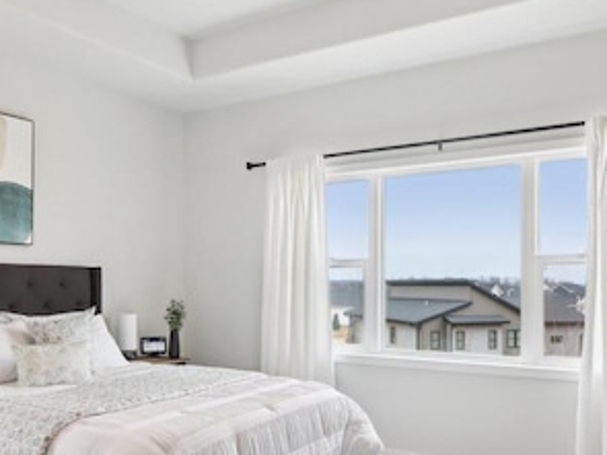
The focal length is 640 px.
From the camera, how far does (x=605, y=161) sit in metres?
3.63

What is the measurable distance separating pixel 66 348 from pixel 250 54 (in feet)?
7.28

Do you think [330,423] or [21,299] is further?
[21,299]

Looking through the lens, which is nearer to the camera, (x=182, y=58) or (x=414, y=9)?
(x=414, y=9)

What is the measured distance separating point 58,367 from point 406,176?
2594mm

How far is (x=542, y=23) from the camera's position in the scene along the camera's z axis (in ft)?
12.1

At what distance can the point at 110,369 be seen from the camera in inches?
145

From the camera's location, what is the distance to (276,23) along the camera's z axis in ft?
13.8

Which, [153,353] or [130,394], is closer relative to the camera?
[130,394]

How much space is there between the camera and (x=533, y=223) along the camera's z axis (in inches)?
158

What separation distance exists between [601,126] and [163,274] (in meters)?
3.29

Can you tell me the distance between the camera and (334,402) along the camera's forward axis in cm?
312

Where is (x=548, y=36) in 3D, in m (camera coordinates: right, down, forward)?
(1.41, -1.09, 3.88)

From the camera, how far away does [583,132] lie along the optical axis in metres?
3.80

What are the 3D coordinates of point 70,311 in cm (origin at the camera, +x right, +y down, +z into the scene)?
(-156, 57, 422)

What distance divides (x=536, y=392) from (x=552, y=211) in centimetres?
110

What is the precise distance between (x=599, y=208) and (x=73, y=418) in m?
2.91

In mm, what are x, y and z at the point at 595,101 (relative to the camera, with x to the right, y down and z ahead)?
(1655, -700, 3797)

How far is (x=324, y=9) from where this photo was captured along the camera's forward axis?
4024 mm

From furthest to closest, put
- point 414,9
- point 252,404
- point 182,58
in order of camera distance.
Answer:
point 182,58 > point 414,9 > point 252,404

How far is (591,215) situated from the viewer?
3.67 metres

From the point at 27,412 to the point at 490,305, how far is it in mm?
2859

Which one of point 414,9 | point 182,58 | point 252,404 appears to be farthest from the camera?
point 182,58
